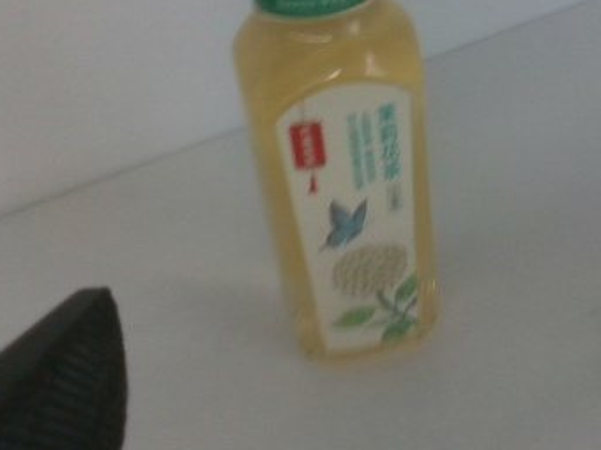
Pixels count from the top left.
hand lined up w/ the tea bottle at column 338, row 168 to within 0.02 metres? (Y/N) N.
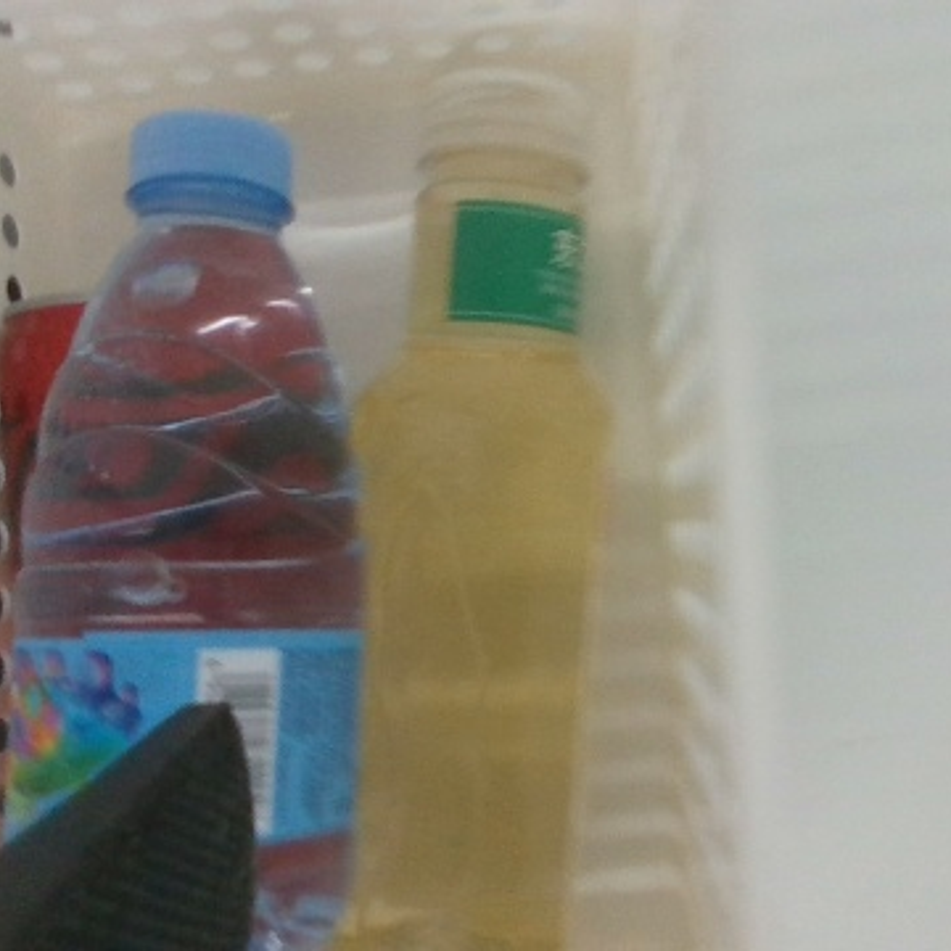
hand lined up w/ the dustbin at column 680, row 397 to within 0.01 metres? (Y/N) N.
